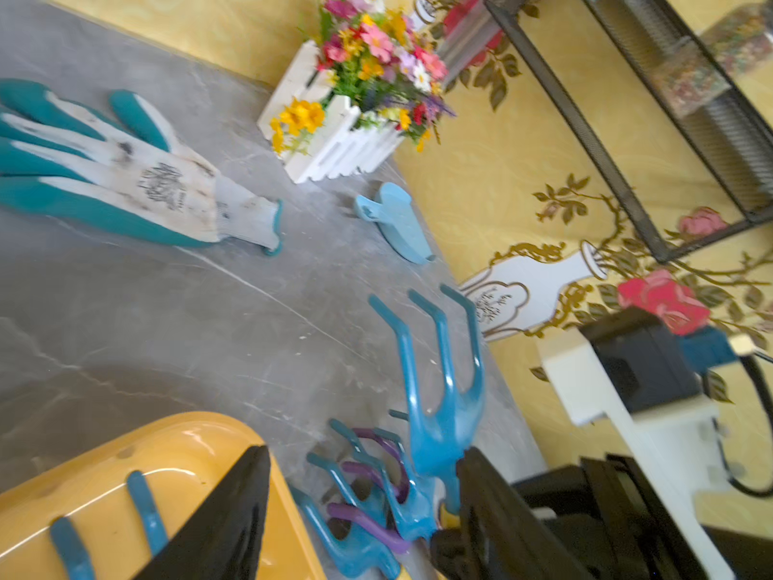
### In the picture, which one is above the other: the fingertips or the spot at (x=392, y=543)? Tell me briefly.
The fingertips appear above the spot at (x=392, y=543) in the picture.

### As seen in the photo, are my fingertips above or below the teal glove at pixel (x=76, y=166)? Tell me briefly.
In the photo, the fingertips are below the teal glove at pixel (x=76, y=166).

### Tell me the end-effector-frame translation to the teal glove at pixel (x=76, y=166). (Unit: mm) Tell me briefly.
Move the gripper 198 mm left, 53 mm up and 176 mm forward.

